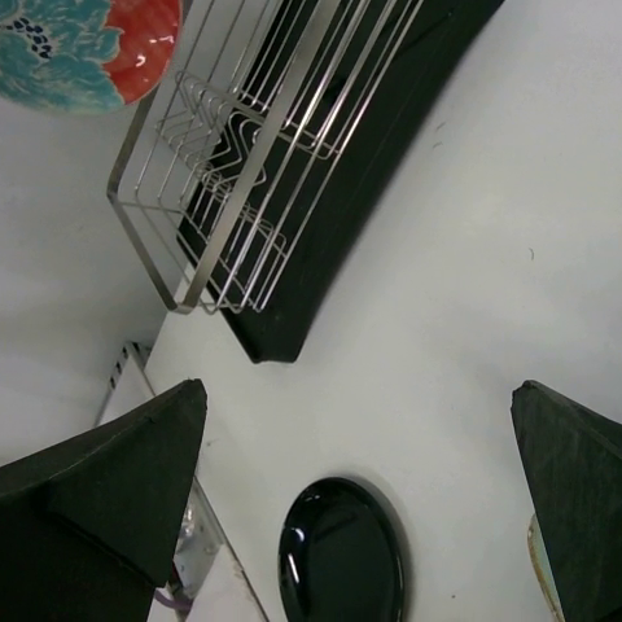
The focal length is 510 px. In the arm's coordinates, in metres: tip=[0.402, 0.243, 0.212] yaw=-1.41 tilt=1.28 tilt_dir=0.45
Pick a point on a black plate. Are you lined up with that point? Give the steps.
Black plate: at (340, 560)
Where the gripper would land, going straight down: (620, 432)
Error right in the image ≈ -0.238 m
Error up in the image ≈ -0.089 m
Image right, in the arm's axes = (cos(yaw), sin(yaw)) = (cos(-1.41), sin(-1.41)) = (0.160, -0.987)
Image up, in the arm's axes = (-sin(yaw), cos(yaw)) = (0.987, 0.160)
Move = error right × image right + error up × image up = -0.238 × (0.160, -0.987) + (-0.089) × (0.987, 0.160) = (-0.126, 0.221) m
Target = tip + move = (0.402, 0.243) + (-0.126, 0.221) = (0.276, 0.464) m
Length of the move = √((-0.126)² + 0.221²) = 0.254 m
Lined up (within 0.02 m)? 0.254 ≥ 0.02, so no
